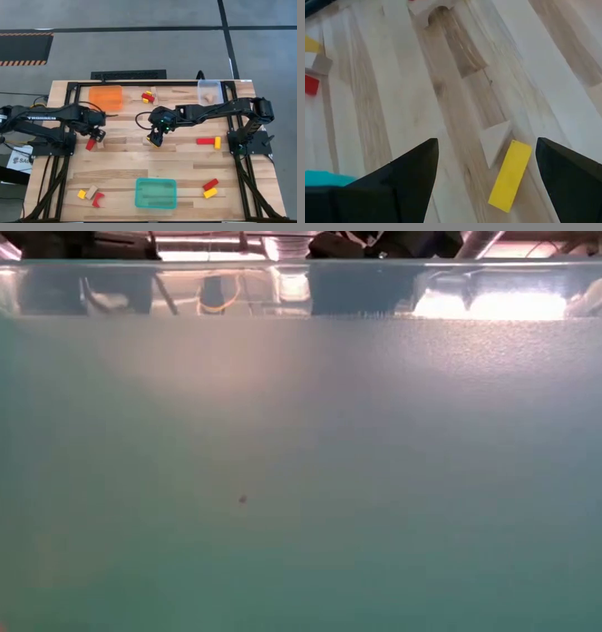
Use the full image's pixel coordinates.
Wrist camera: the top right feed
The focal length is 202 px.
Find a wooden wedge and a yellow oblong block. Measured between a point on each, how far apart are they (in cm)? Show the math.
Wooden wedge: pixel (494, 141), depth: about 22.1 cm
Yellow oblong block: pixel (510, 175), depth: about 21.9 cm
Gap in the image plane: about 4.0 cm
Depth gap = 22.1 - 21.9 = 0.2 cm
Straight-line distance = sqrt(gap in the image plane^2 + depth gap^2) = sqrt(4.0^2 + 0.2^2) = 4.0 cm
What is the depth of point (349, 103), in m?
0.327
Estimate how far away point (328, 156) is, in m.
0.309
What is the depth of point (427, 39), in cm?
32.0
